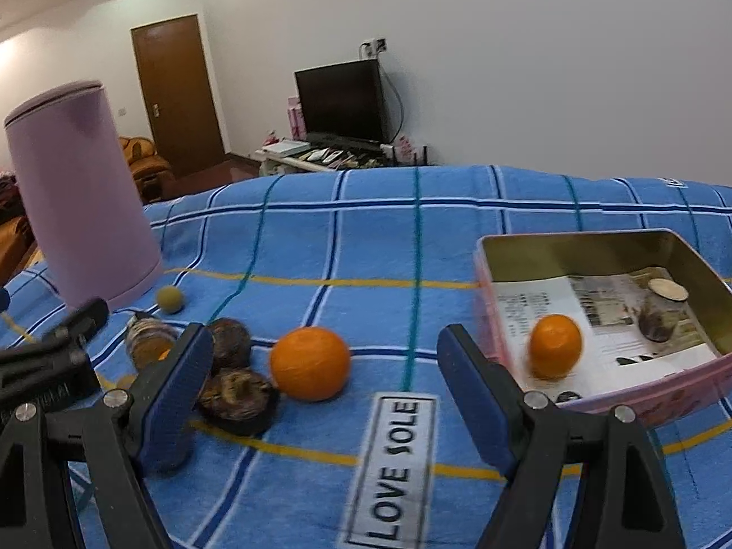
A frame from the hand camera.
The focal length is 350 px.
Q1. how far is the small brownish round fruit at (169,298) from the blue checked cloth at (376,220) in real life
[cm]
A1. 20.0

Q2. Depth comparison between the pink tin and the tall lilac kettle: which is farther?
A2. tall lilac kettle

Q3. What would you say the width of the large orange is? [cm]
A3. 4.7

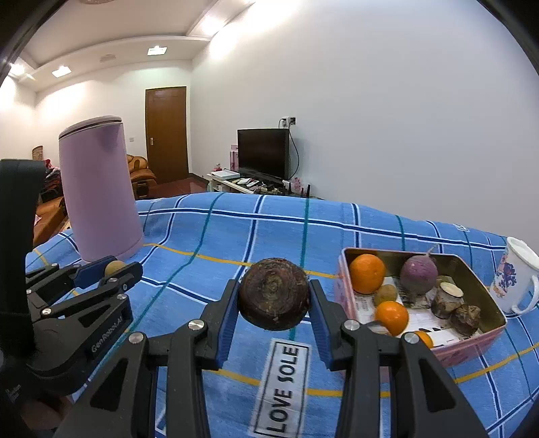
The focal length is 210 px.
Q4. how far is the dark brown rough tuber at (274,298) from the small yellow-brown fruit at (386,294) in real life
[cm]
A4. 15.9

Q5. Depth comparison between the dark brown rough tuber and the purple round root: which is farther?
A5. purple round root

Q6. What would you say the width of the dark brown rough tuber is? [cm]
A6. 3.8

